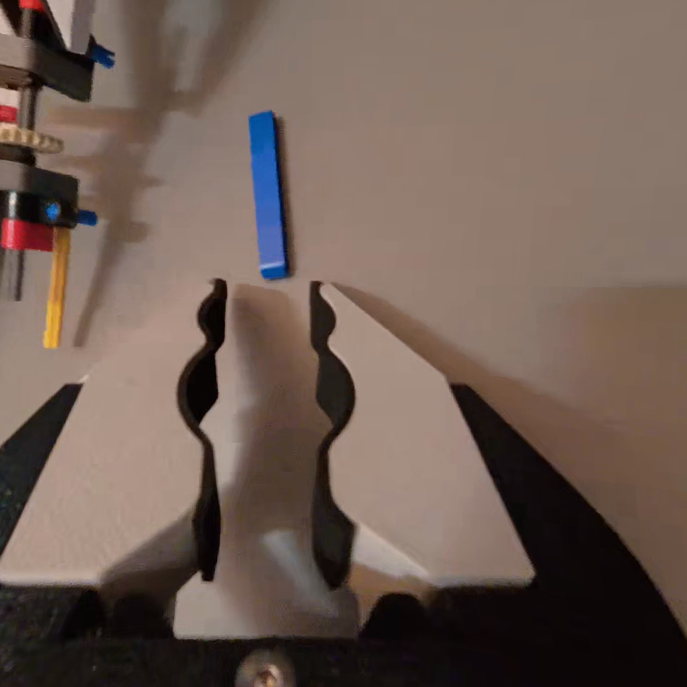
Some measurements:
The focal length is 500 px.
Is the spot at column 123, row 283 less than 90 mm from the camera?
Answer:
No.
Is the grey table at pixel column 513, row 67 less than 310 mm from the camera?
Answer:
Yes.
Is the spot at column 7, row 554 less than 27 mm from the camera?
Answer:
No.
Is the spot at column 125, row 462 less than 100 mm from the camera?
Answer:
Yes.
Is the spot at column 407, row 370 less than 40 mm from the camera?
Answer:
No.
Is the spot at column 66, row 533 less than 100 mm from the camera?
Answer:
Yes.
